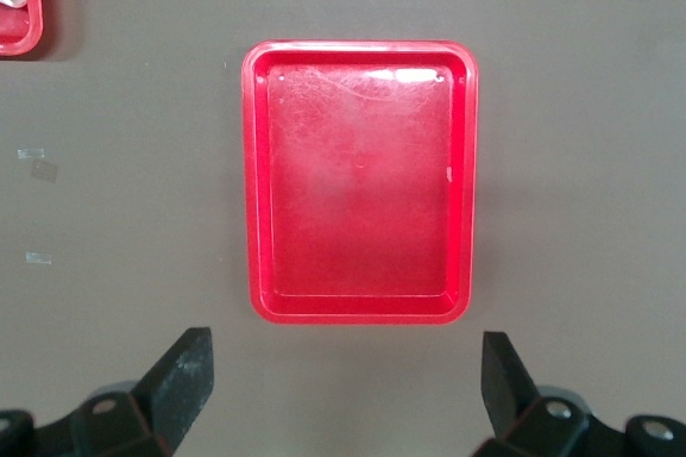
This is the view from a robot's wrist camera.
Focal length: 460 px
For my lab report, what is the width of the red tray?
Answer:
266 mm.
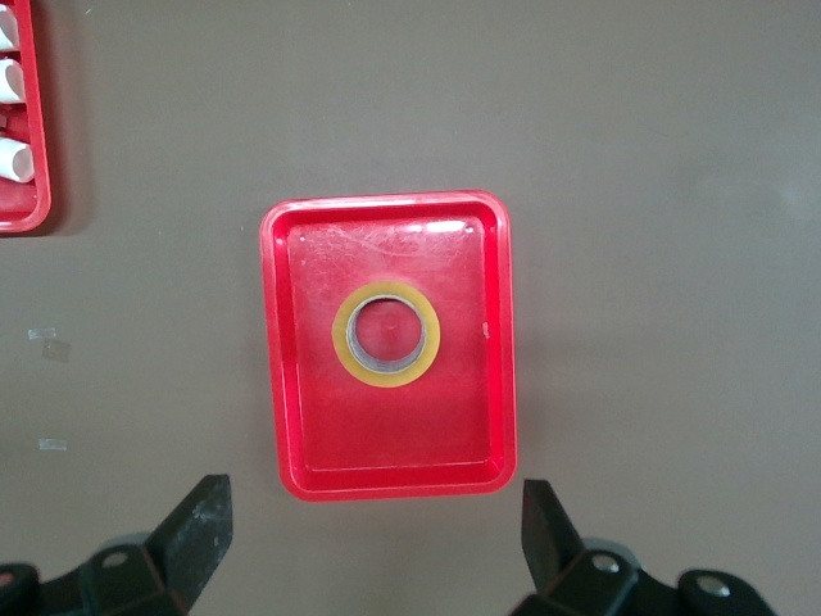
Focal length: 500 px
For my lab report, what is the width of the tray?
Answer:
267 mm.
